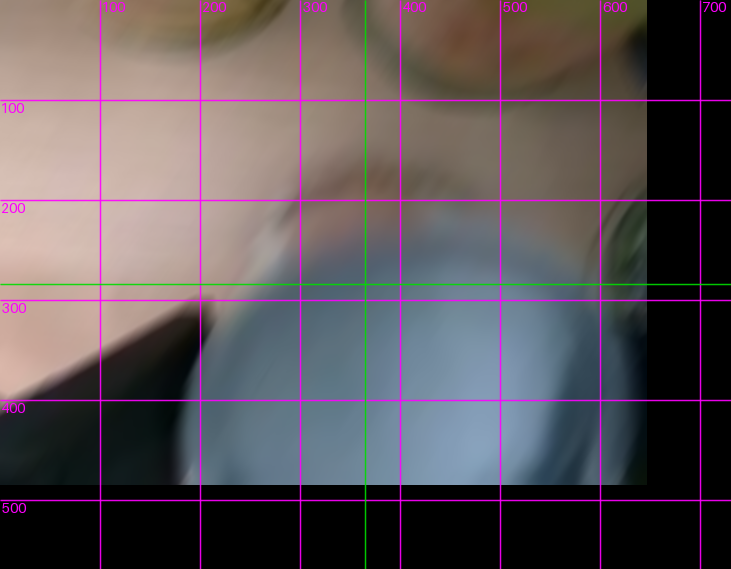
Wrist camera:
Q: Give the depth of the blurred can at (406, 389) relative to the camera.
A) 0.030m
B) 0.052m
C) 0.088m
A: C
